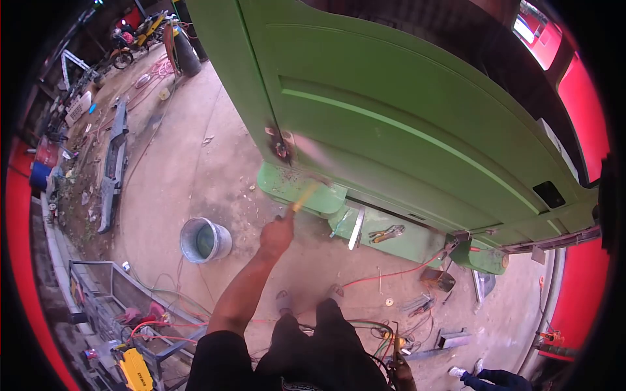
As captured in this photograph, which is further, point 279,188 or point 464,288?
point 464,288

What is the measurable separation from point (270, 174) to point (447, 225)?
82.4 cm

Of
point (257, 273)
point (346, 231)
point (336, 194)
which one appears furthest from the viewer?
point (346, 231)

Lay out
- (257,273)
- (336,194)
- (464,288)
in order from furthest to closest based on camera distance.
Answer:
1. (464,288)
2. (336,194)
3. (257,273)

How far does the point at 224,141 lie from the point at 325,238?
1.247 meters

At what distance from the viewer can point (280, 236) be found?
0.521 m

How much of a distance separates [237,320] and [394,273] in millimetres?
1258

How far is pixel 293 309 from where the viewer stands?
4.276 feet

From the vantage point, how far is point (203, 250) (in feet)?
4.204

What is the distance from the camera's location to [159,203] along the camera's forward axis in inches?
57.80

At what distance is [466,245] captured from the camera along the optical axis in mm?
739

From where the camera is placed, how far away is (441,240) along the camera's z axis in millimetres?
998

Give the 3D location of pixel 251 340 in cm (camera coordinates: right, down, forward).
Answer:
(-45.3, 104.1, 121.3)

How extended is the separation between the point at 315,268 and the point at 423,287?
33.73 inches

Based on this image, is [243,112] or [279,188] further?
[279,188]

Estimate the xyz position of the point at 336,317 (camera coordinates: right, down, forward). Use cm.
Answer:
(15.4, 67.4, 103.2)

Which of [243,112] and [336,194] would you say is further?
[336,194]

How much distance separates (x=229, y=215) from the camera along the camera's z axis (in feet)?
4.865

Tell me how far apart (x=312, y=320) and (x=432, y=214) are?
1.079 metres

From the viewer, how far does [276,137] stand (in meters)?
0.606

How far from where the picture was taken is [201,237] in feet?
4.319

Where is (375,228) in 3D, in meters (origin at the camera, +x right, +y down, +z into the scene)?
(0.359, 0.135, 1.057)

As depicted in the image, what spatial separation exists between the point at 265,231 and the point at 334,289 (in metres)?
0.981
